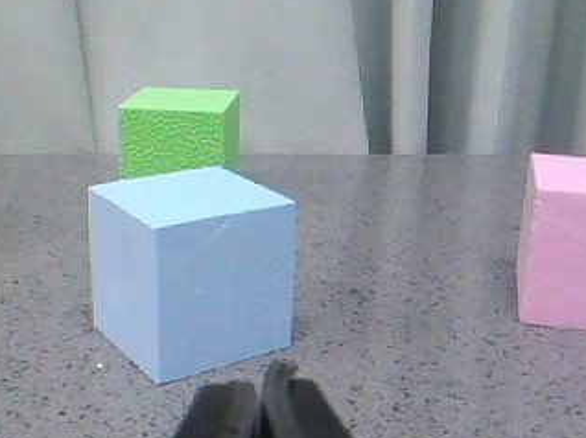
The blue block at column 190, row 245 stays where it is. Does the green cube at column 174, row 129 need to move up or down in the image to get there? down
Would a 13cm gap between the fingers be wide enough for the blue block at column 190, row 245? Yes.
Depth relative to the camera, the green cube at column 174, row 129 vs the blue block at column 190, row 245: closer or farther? farther
